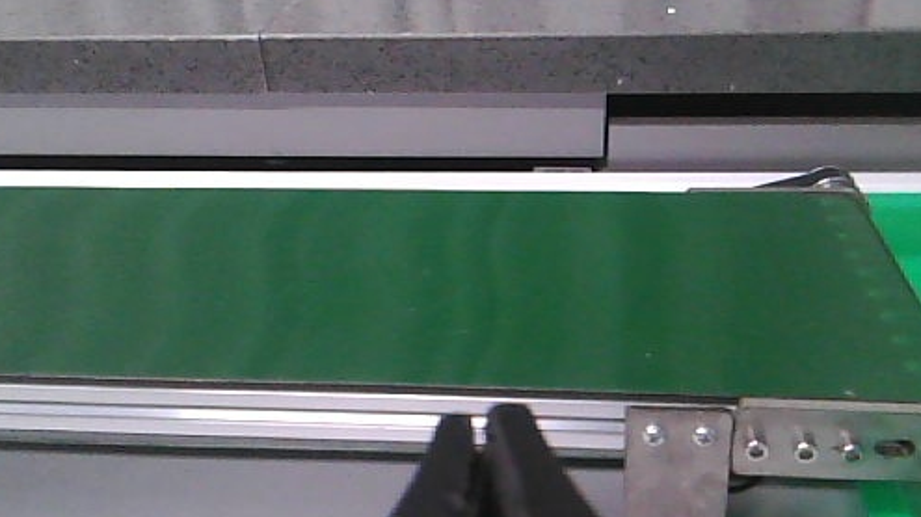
the metal bracket at (678, 447) side relative to gripper (left/right):
right
fingertips to the metal bracket at (678, 447) along approach axis:
15.7 cm
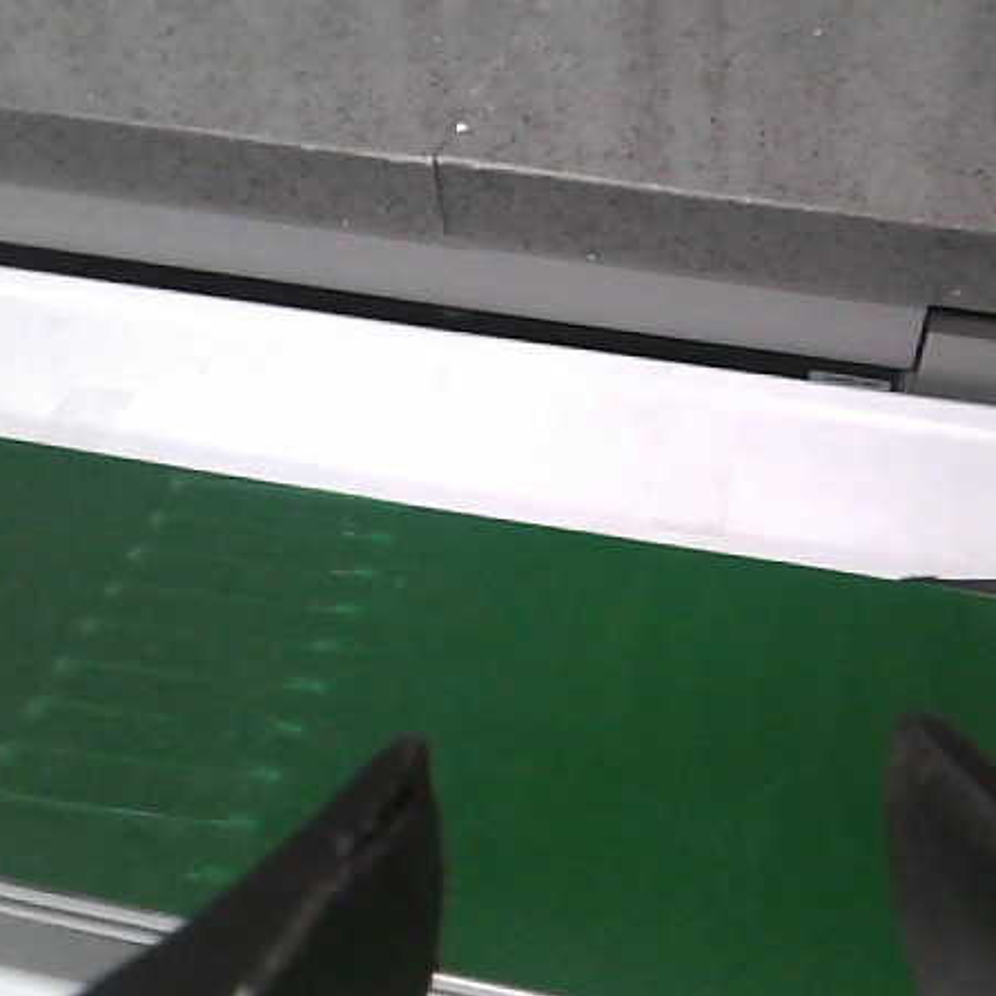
the green conveyor belt at (179, 647) side relative to gripper (left/right):
left
fingertips to the green conveyor belt at (179, 647) along approach axis:
19.8 cm
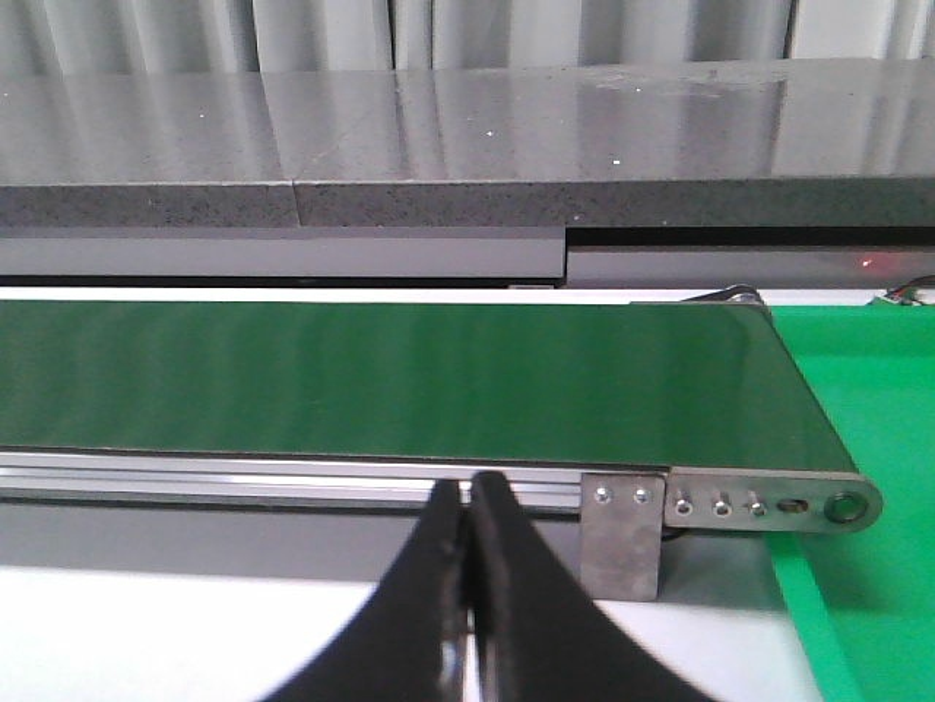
the metal bracket at (621, 503) side relative to gripper (left/right):
right
fingertips to the green conveyor belt at (862, 606) along approach axis:
15.5 cm
